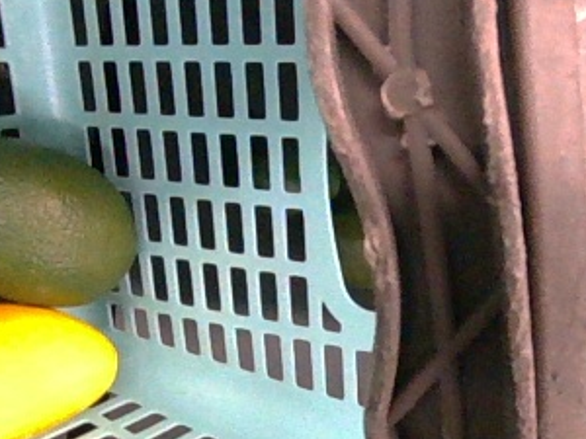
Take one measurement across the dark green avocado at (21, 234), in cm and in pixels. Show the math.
Actual size ≈ 5.7 cm
Opposite edges: (7, 299), (41, 146)
Size in pixels = √((41 - 7)² + (299 - 146)²) = 157 px
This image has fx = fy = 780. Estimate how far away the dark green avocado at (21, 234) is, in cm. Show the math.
Distance = focal length × actual size / size in pixels = 780 × 5.7 / 157 = 28.3 cm
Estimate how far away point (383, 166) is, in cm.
7.0
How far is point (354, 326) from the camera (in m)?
0.291
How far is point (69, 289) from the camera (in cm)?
29.3
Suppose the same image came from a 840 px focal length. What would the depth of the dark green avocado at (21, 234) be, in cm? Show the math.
Distance = focal length × actual size / size in pixels = 840 × 5.7 / 157 = 30.5 cm
